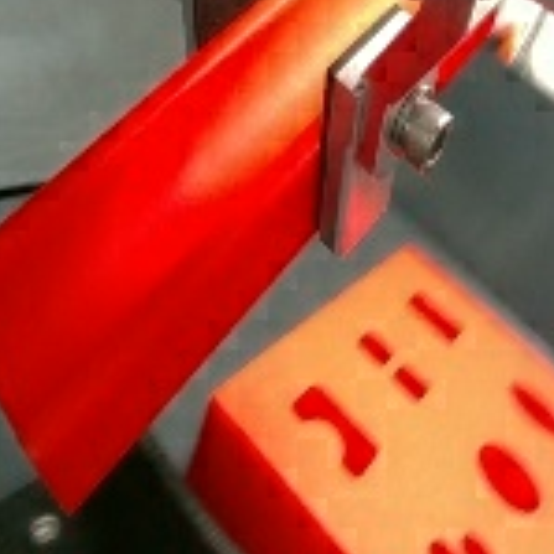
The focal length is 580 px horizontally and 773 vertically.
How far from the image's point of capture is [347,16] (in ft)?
0.440

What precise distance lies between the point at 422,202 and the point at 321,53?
48.4 cm

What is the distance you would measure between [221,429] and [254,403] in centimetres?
1.9

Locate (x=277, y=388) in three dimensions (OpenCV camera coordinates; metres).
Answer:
(0.000, 0.041, 0.289)

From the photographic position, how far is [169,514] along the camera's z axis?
22.3 centimetres

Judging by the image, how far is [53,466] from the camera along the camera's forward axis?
95 mm

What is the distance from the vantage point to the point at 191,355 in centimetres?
11.5

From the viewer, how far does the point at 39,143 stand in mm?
398

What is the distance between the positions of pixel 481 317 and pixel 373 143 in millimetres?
331

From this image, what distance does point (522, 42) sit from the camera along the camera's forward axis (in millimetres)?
588

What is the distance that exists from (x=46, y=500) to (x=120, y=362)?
0.180 metres

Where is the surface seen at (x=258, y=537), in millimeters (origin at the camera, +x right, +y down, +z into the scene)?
(-9, 90, 270)

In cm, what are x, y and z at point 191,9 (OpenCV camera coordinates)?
(-2.0, -4.7, 13.5)

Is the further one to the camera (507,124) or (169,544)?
(507,124)

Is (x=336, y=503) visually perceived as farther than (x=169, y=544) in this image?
Yes

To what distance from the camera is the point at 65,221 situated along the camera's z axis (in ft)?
0.325

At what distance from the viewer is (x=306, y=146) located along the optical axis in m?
0.119

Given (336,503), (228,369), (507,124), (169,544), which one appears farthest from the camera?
(507,124)

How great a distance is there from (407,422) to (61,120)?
0.285 m

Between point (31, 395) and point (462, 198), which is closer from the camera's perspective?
point (31, 395)

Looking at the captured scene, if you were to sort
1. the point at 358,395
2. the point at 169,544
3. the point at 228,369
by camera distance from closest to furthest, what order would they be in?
1. the point at 169,544
2. the point at 358,395
3. the point at 228,369

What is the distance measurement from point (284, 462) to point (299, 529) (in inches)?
0.87

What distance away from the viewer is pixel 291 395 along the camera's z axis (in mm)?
289
